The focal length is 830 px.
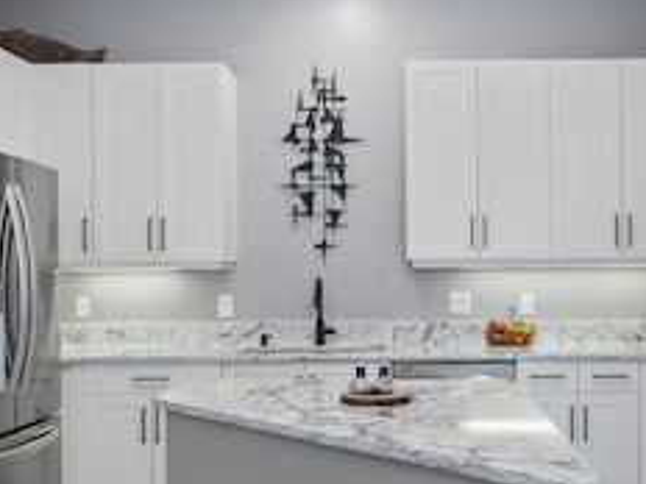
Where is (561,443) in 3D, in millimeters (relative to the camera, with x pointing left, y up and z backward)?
(-511, -432, -1694)

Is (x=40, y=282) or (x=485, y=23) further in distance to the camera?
(x=485, y=23)

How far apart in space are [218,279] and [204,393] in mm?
2270

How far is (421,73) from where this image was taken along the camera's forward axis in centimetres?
450

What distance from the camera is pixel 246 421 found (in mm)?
2153

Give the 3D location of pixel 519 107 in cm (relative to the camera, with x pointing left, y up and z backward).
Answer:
(-106, 71, -439)

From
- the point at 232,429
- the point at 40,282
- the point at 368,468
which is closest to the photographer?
the point at 368,468

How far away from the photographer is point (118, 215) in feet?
15.2

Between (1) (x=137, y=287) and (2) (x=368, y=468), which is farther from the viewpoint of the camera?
(1) (x=137, y=287)

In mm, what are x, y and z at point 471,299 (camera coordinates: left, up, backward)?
(-862, -330, -4644)

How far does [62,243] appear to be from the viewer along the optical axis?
4.66 meters

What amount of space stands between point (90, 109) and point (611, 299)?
9.85 feet

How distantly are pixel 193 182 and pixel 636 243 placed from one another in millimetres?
2371

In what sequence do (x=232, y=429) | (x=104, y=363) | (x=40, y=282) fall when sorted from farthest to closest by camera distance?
(x=104, y=363) > (x=40, y=282) > (x=232, y=429)

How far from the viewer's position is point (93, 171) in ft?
15.3

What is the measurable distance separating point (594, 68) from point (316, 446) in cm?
308

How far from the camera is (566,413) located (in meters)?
3.97

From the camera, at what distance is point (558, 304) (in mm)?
4550

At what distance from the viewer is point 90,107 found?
4.67 meters

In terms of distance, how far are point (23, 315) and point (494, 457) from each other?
2.37 meters

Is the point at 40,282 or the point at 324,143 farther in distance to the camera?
the point at 324,143

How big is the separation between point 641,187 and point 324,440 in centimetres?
298

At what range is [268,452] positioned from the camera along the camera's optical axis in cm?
217
